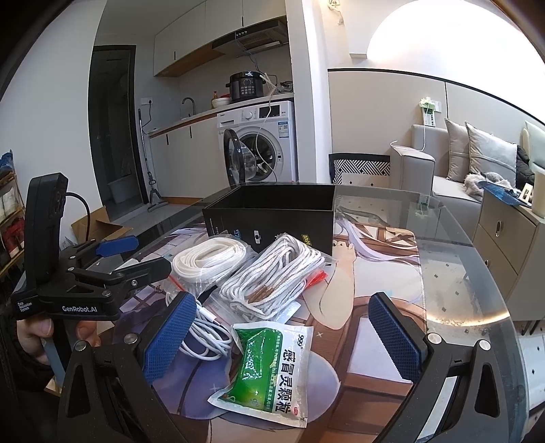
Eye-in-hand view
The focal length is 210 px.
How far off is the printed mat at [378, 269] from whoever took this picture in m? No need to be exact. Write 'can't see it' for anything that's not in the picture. 0.24m.
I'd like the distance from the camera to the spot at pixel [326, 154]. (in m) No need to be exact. 1.52m.
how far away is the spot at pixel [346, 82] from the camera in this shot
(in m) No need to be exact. 1.35m.
